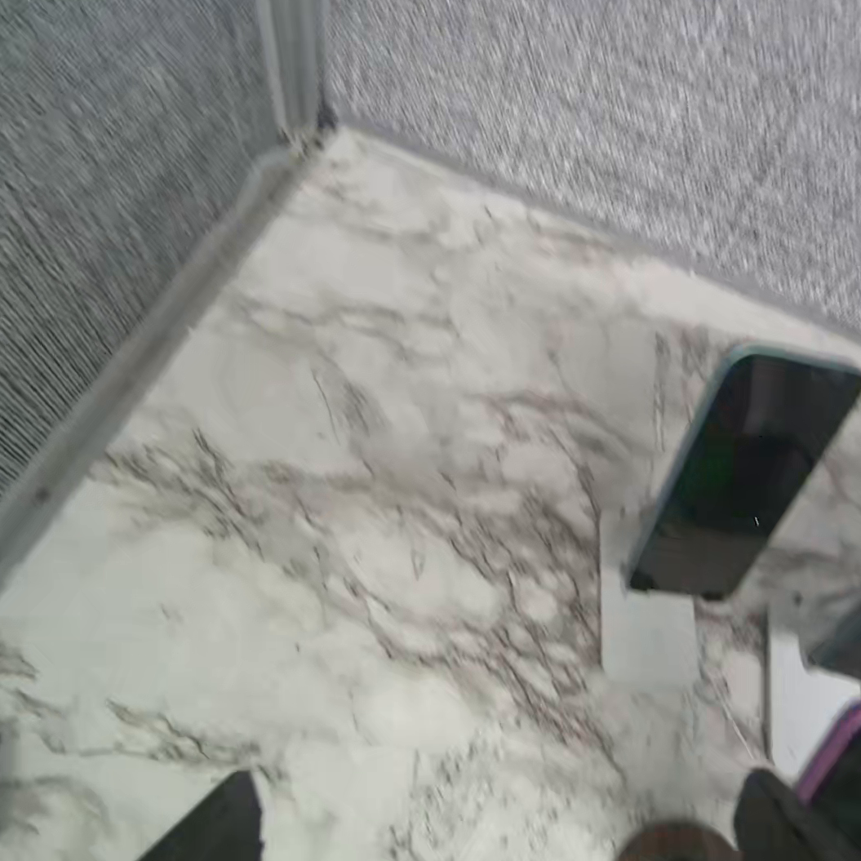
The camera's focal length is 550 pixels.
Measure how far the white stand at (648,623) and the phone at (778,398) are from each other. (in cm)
16.4

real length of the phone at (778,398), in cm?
14.1

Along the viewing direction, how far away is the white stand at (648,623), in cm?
35.9

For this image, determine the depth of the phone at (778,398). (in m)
0.253

